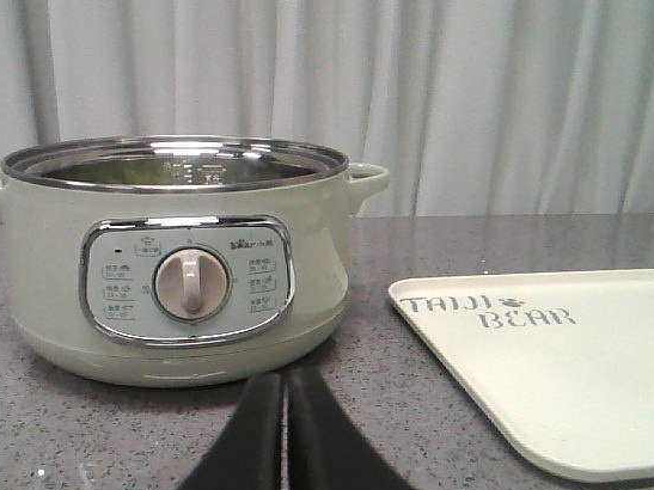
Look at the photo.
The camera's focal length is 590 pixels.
Should the camera pan right to bring the tray at (563, 355) to the centre of the shot?
Yes.

Drag the steel pot at (176, 262) horizontally toward the nearest side edge of the frame. Which of its sides is at the back, right or left?
Right.

